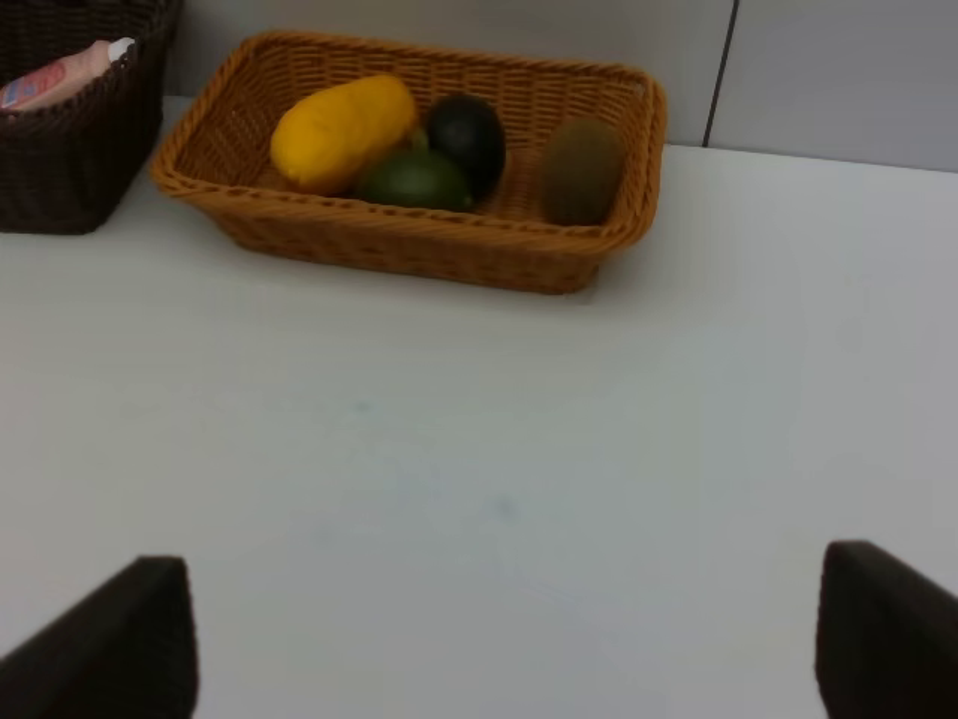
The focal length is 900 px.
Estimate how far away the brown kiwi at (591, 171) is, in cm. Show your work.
Actual size ≈ 5.0 cm
Opposite edges: (542, 171), (621, 171)
Size in pixels = 621 − 542 = 79 px
Depth = focal length × actual size / size in pixels = 900 × 5.0 / 79 = 57.0 cm
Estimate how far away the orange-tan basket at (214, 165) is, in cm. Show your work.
Actual size ≈ 29.6 cm
Opposite edges: (169, 137), (658, 186)
Size in pixels = √((658 − 169)² + (186 − 137)²) = 491 px
Depth = focal length × actual size / size in pixels = 900 × 29.6 / 491 = 54.3 cm
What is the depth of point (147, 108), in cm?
63.0
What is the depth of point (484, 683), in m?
0.385
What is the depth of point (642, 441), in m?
0.476
